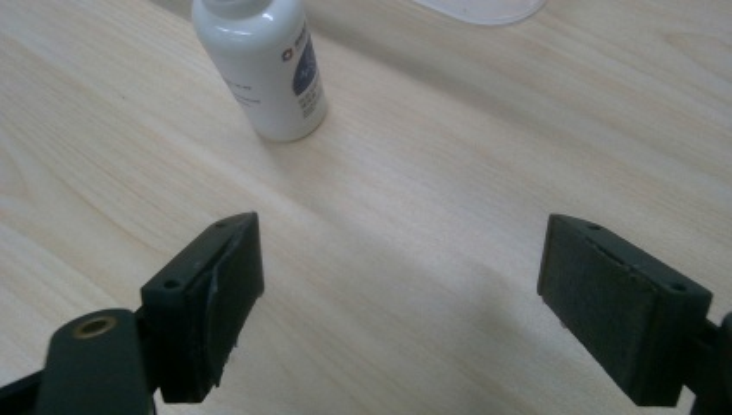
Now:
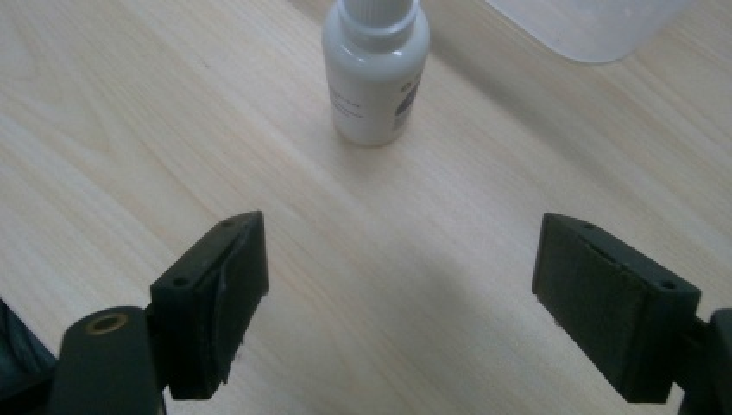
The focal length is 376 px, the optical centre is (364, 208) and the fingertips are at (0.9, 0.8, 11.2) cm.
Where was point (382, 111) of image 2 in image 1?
[278, 91]
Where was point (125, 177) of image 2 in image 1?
[42, 216]
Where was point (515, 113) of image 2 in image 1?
[434, 84]
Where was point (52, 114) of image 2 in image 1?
out of view
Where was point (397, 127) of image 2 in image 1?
[309, 112]
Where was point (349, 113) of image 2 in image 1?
[247, 101]
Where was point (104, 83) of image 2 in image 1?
[21, 130]
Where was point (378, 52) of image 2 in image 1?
[245, 18]
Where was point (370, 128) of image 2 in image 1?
[277, 116]
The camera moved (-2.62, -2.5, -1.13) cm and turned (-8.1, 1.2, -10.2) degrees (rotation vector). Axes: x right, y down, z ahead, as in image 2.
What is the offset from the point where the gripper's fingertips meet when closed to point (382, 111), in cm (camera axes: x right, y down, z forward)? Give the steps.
Match in image 1: (278, 91)
Lens distortion: small
With the camera's turn undone = (278, 91) rotated by (8.1, -1.2, 10.2) degrees = (293, 14)
Disparity in y = 14 - 111 = -97 px
Pixels from centre = 14 - 208 = -194 px
Depth = (focal length · move down - pixels from centre · move ahead) / disparity = (376 · (-2.5) - (-194) · (-1.13)) / (-97) = (-940 - 219.22) / (-97) = -1159.22 / (-97) = 12.0 cm
Right of the camera = (x - centre x) · depth / focal length = (382 - 364) · 12.0 / 376 = 0.6 cm
Down from the camera = (y - centre y) · depth / focal length = (111 - 208) · 12.0 / 376 = -3.1 cm
From the fingertips = (right, down, depth) - fingertips = (0.6, -3.1, 12.0) - (0.9, 0.8, 11.2) = (-0.3, -3.9, 0.8) cm
Between the fingers? no
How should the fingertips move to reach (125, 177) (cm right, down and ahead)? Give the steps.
Match in image 1: (42, 216)
Lens distortion: small
With the camera's turn undone = (42, 216) rotated by (8.1, -1.2, 10.2) degrees = (31, 102)
Disparity in x = 31 - 125 = -94 px
Pixels from centre = 31 - 364 = -333 px
Depth = (focal length · move right - pixels from centre · move ahead) / disparity = (376 · (-2.62) - (-333) · (-1.13)) / (-94) = (-985.12 - 376.29) / (-94) = -1361.41 / (-94) = 14.5 cm
Right of the camera = (x - centre x) · depth / focal length = (125 - 364) · 14.5 / 376 = -9.2 cm
Down from the camera = (y - centre y) · depth / focal length = (177 - 208) · 14.5 / 376 = -1.2 cm
From the fingertips = (right, down, depth) - fingertips = (-9.2, -1.2, 14.5) - (0.9, 0.8, 11.2) = (-10.1, -2.0, 3.3) cm
Between the fingers? no
